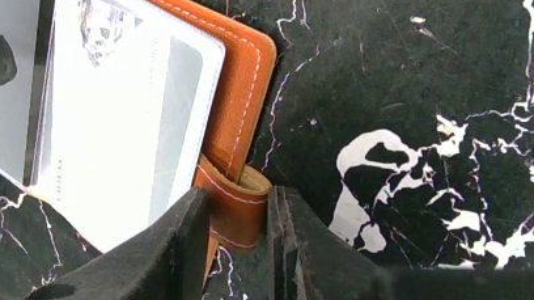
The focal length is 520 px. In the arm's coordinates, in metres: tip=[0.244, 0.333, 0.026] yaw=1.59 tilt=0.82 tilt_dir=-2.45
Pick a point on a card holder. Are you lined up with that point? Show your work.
Card holder: at (236, 187)
Going straight down, the gripper lands at: (237, 195)
Offset right in the picture ≈ 0.000 m
Offset up in the picture ≈ 0.002 m
Picture right, in the arm's axes = (cos(yaw), sin(yaw)) = (cos(1.59), sin(1.59)) = (-0.019, 1.000)
Picture up, in the arm's axes = (-sin(yaw), cos(yaw)) = (-1.000, -0.019)
Move = offset right × picture right + offset up × picture up = 0.000 × (-0.019, 1.000) + 0.002 × (-1.000, -0.019) = (-0.002, 0.000) m
New position = tip + move = (0.244, 0.333) + (-0.002, 0.000) = (0.242, 0.333) m
Length of the move = √((-0.002)² + 0.000²) = 0.002 m
Lined up (within 0.02 m)? 0.002 < 0.02, so yes
